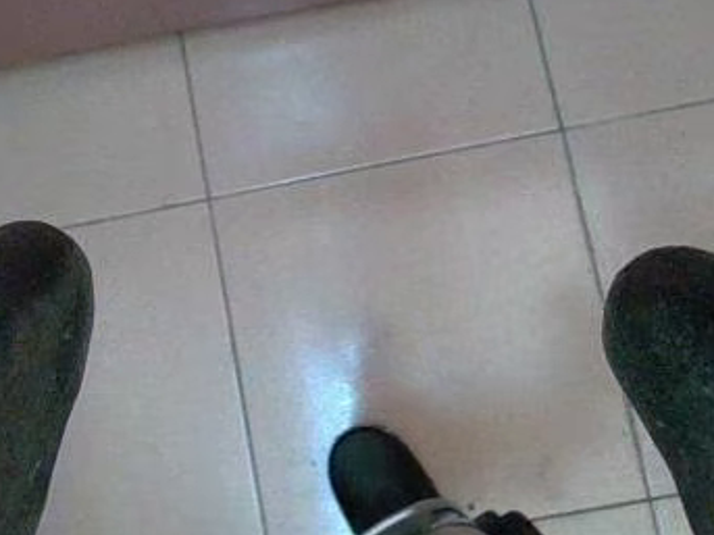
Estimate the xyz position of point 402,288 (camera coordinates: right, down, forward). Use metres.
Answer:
(0.035, 0.016, 0.688)

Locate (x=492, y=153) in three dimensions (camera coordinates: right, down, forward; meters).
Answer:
(0.109, -0.094, 0.692)

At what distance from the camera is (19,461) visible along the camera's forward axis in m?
0.079

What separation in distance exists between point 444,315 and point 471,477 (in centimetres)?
12.8

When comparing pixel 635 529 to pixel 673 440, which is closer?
pixel 673 440

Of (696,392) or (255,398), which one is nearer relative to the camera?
(696,392)

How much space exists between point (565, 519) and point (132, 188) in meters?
0.437

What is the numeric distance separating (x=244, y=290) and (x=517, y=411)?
238mm

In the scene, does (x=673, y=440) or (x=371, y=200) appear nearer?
(x=673, y=440)

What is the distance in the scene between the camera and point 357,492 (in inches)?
25.87

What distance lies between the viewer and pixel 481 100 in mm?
693

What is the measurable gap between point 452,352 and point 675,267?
59.2cm

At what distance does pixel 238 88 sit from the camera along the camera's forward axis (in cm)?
70.0

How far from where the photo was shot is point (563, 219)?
69.0 centimetres

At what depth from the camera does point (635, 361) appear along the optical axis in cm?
10.2

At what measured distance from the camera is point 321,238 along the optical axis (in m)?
0.692

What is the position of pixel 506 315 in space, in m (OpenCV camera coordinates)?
(0.117, 0.037, 0.683)

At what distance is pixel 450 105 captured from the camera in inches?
27.30

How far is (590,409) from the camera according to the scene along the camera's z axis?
2.229 ft

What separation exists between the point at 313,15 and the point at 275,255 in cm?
20.5

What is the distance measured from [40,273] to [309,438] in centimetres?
61.0
